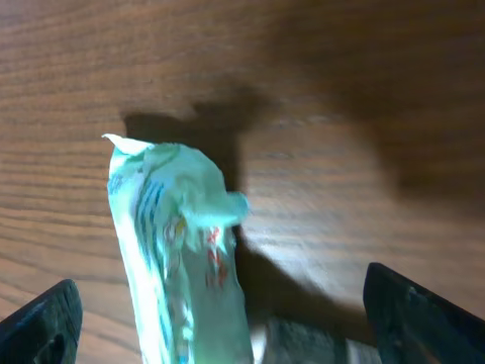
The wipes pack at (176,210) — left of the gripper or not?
Yes

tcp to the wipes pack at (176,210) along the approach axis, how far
Approximately 2.5 cm

